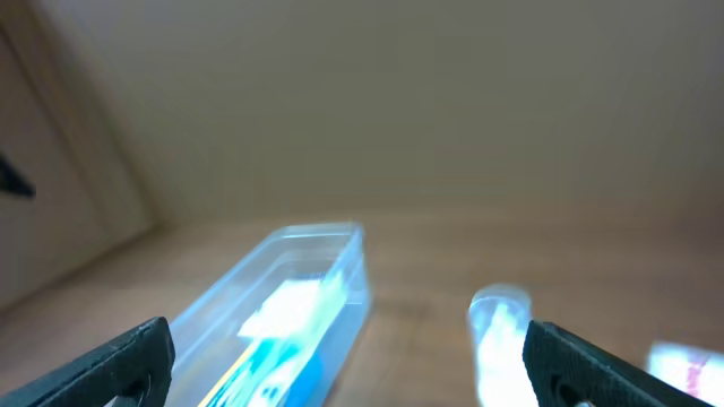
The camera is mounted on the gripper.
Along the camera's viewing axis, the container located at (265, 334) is 0.373 m out.
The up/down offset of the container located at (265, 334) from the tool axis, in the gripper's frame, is 0.206 m down.
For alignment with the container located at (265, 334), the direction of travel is left.
